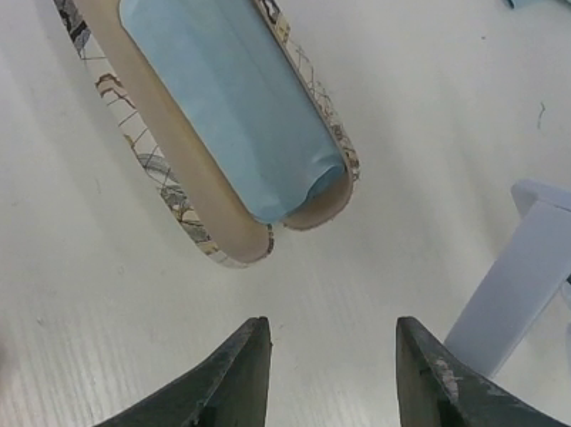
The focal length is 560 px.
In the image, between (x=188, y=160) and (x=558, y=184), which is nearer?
(x=188, y=160)

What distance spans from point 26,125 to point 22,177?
25mm

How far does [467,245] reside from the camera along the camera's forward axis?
12.27 inches

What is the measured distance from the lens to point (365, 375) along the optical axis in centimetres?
29.1

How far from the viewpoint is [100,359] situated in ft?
0.895

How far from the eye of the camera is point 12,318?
270mm

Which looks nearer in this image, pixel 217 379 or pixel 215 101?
pixel 217 379

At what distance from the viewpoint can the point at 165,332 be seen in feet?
0.917

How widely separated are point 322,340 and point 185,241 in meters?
0.088

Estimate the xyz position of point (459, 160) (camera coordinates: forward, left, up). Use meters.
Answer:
(0.319, -0.101, 0.031)

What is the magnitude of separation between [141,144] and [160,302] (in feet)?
0.272

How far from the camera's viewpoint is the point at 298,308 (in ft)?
0.956

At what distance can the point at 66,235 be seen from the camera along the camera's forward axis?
0.280 m

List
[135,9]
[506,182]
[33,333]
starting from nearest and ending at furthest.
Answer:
[33,333] → [135,9] → [506,182]

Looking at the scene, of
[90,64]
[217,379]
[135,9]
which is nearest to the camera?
[217,379]

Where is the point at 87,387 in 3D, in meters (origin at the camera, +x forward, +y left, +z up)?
(0.270, 0.095, -0.084)

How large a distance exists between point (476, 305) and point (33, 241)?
0.220 meters

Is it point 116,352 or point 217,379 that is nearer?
point 217,379

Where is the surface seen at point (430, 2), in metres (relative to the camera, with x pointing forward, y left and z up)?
(0.332, -0.087, 0.125)

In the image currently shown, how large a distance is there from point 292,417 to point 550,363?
0.156 meters

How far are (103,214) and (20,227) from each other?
38 millimetres

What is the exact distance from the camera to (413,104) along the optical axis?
1.051 ft

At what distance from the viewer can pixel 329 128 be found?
0.837 feet
